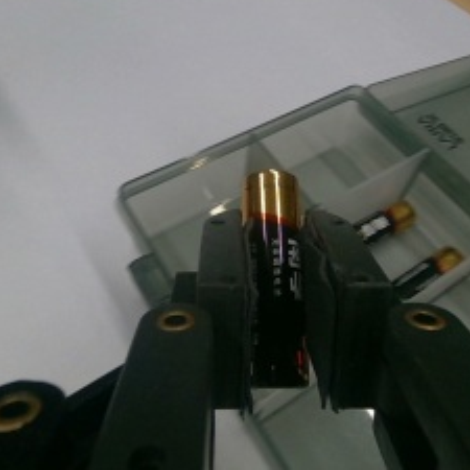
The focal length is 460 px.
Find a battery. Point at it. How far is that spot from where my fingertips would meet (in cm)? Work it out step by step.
Where the fingertips would meet: pixel (271, 245), depth ≈ 11.2 cm
Battery: pixel (270, 203), depth ≈ 9.4 cm
Forward = object depth − fingertip depth = 9.4 − 11.2 = -1.8 cm
Right of the fingertips ≈ -0.2 cm
Down from the fingertips ≈ -1.0 cm
Total distance = √(forward² + right² + down²) = √((-1.8)² + (-0.2)² + (-1.0)²) = 2.1 cm
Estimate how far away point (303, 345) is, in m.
0.087
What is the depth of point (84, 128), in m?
0.255
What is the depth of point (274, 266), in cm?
9.0
